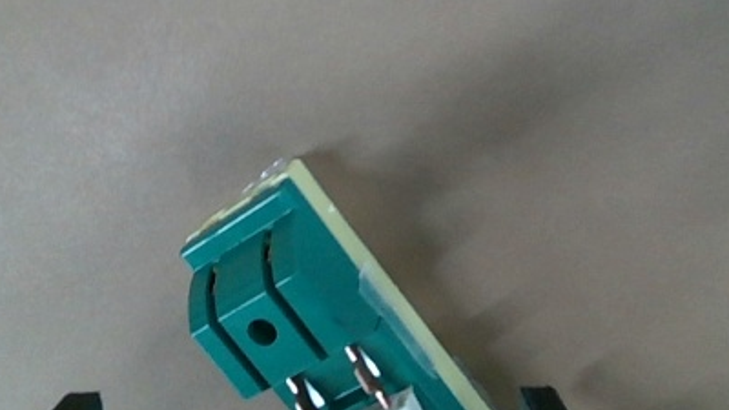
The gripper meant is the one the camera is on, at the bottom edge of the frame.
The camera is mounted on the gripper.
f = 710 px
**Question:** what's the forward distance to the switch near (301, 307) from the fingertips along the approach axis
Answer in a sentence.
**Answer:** Looking down the gripper's axis, the fingertips are behind the switch near (301, 307) by 3.4 cm.

